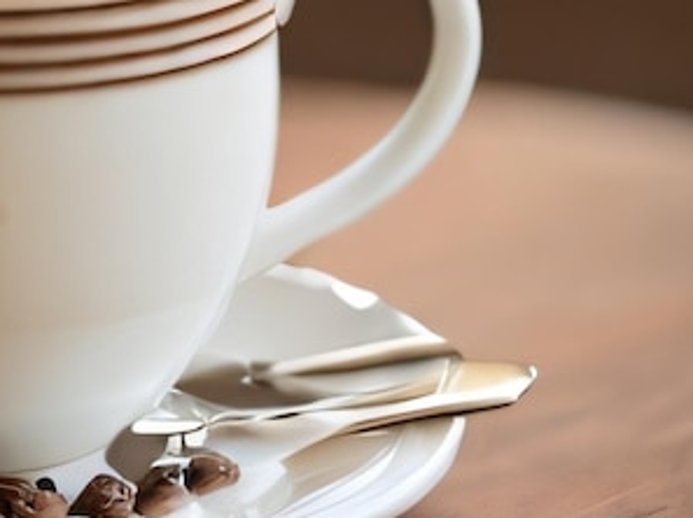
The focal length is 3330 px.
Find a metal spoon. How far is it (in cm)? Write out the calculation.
Pixel: (351, 421)
Opposite edges: (136, 435), (533, 379)
Size in pixels = √((533 - 136)² + (435 - 379)²) = 401 px
Actual size ≈ 5.8 cm
Depth = focal length × actual size / size in pixels = 3330 × 5.8 / 401 = 48.2 cm
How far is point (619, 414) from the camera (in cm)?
51.0
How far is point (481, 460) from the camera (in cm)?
49.1
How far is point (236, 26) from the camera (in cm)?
46.2
